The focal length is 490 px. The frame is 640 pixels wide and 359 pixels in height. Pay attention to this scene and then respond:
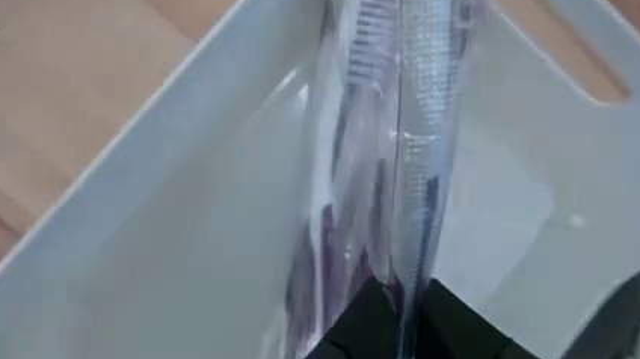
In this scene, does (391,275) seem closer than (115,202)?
Yes

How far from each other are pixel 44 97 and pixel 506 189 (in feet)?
0.611

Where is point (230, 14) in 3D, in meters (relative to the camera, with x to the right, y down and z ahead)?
(-0.034, -0.064, 0.199)

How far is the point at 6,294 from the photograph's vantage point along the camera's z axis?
0.188 meters

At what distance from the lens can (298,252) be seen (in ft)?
0.613

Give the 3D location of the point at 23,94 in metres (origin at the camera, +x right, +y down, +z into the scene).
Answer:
(-0.109, -0.031, 0.192)

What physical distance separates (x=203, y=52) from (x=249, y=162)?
1.82 inches

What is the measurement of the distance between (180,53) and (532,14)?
0.148 meters

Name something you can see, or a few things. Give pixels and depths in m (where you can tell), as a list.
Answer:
- white handled tray (175, 228): 0.192 m
- wrapped toothbrush (420, 77)

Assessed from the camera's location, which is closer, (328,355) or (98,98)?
(328,355)

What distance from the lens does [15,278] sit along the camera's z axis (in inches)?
7.41

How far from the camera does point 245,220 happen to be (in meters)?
0.193

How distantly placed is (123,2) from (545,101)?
17.6cm

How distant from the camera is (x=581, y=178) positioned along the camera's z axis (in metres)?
0.209

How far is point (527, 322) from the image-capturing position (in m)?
0.201

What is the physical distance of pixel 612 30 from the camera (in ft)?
0.701

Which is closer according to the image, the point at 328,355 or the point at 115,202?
the point at 328,355

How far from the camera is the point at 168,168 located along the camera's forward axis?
19.4cm
